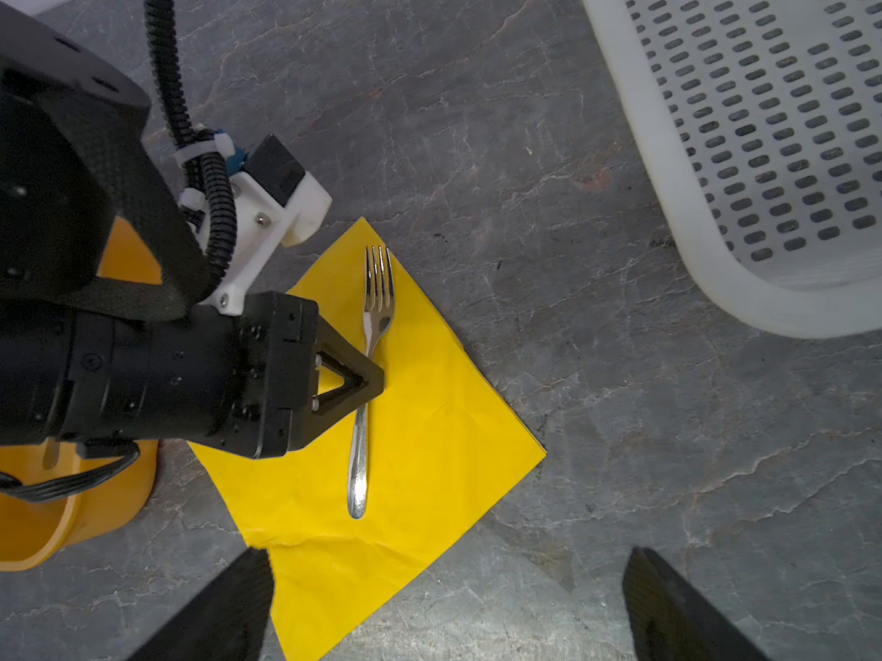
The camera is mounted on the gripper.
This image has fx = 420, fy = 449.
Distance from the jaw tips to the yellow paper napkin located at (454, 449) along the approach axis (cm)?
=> 13.4 centimeters.
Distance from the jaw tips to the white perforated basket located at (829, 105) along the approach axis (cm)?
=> 18.7 centimeters.
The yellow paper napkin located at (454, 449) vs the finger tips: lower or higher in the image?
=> Higher.
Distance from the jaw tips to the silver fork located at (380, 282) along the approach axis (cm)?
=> 21.0 centimeters.
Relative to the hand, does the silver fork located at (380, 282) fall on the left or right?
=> Left.
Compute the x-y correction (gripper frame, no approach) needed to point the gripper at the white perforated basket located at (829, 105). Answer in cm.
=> Right 20.9 centimeters; up 9.0 centimeters.
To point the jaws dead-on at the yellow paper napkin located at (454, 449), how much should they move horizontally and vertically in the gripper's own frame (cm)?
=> Right 0.8 centimeters; down 8.5 centimeters.
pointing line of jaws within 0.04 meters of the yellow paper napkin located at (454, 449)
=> No.
